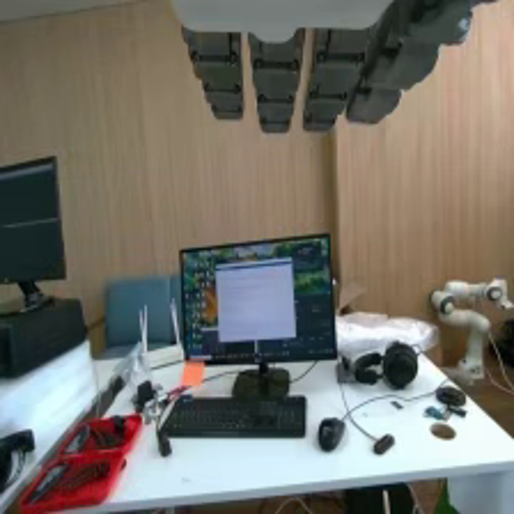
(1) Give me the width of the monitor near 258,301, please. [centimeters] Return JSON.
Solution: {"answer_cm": 52.3}
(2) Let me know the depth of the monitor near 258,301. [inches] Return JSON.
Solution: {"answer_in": 42.8}
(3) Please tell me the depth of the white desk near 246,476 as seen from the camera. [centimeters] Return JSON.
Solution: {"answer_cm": 77.6}
